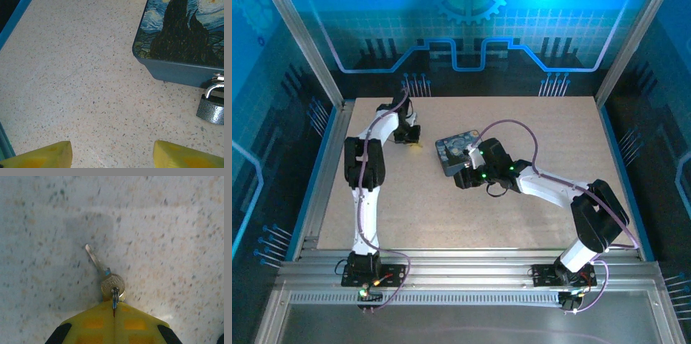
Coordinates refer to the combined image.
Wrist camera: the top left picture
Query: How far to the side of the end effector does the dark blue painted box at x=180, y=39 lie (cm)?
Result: 6.0 cm right
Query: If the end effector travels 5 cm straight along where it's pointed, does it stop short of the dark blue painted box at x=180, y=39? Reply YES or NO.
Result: YES
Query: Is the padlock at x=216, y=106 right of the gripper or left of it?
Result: right
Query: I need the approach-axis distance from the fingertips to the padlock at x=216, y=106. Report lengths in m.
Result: 0.059 m
